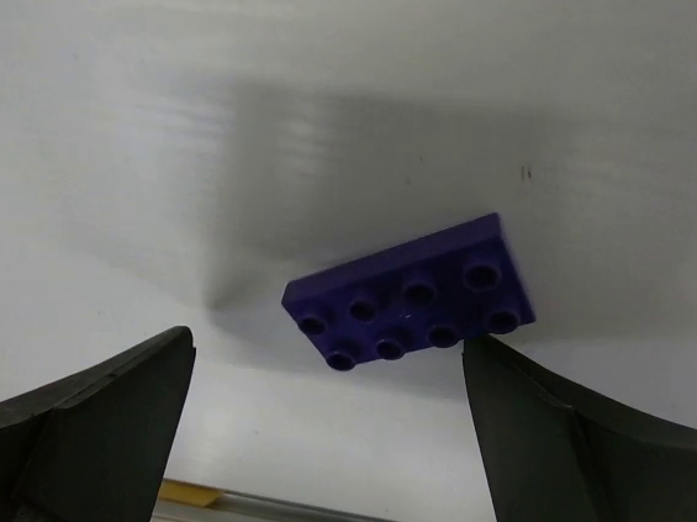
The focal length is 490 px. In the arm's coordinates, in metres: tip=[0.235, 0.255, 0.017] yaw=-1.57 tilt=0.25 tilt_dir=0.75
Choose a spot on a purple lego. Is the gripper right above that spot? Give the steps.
Purple lego: pixel (415, 307)
Spot straight below the gripper: (326, 338)
Error right in the picture ~ 0.026 m
Error up in the picture ~ 0.022 m
Picture right, in the arm's axes = (cos(yaw), sin(yaw)) = (cos(-1.57), sin(-1.57)) = (0.001, -1.000)
Picture up, in the arm's axes = (-sin(yaw), cos(yaw)) = (1.000, 0.001)
Move = error right * picture right + error up * picture up = 0.026 * (0.001, -1.000) + 0.022 * (1.000, 0.001) = (0.022, -0.026) m
New position = tip + move = (0.235, 0.255) + (0.022, -0.026) = (0.257, 0.229) m
Length of the move = sqrt(0.022**2 + (-0.026)**2) = 0.034 m
Lined up (within 0.02 m)? 0.034 >= 0.02, so no
